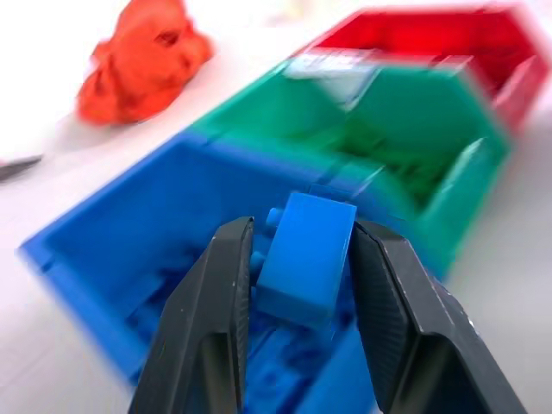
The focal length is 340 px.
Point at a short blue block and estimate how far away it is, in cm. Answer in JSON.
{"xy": [305, 254], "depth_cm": 8.5}
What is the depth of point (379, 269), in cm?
6.8
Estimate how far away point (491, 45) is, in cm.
28.8
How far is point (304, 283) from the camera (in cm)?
8.1
